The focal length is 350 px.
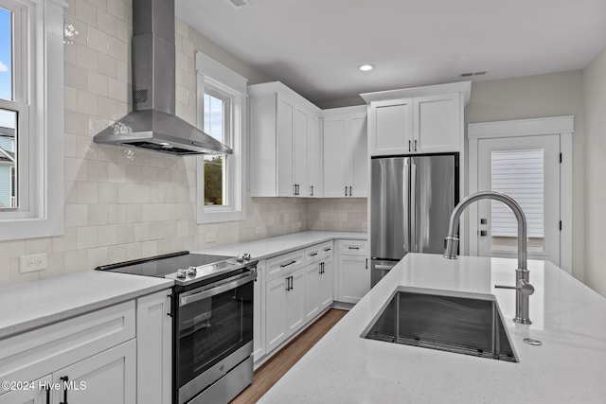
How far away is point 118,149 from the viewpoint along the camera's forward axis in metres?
2.29

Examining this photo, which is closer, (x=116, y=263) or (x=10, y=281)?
(x=10, y=281)

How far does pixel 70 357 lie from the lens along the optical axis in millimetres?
1420

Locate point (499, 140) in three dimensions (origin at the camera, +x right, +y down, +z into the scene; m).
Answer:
(2.32, -0.73, 4.19)

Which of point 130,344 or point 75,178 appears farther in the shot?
point 75,178

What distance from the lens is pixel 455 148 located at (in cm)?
370

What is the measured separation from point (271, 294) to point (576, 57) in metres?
3.79

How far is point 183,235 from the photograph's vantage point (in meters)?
2.80

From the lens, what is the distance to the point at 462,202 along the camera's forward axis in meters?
1.28

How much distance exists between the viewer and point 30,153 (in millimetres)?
1883

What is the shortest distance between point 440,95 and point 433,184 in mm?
956

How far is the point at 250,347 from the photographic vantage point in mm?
2574

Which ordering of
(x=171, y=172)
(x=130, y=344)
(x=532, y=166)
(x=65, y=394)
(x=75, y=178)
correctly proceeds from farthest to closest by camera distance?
(x=532, y=166) → (x=171, y=172) → (x=75, y=178) → (x=130, y=344) → (x=65, y=394)

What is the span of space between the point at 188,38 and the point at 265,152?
1264mm

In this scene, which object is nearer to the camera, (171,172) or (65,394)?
(65,394)

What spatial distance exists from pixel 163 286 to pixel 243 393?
3.86 feet

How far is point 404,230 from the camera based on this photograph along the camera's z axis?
12.7ft

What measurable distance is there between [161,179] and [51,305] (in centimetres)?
132

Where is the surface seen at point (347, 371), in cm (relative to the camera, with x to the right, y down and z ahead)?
(11, 41, 85)

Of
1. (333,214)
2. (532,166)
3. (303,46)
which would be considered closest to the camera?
(303,46)

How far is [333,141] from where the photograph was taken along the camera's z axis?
4637mm

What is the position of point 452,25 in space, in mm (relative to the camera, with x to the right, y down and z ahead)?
(1220, -1449, 2902)

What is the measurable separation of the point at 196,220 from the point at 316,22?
1.89m
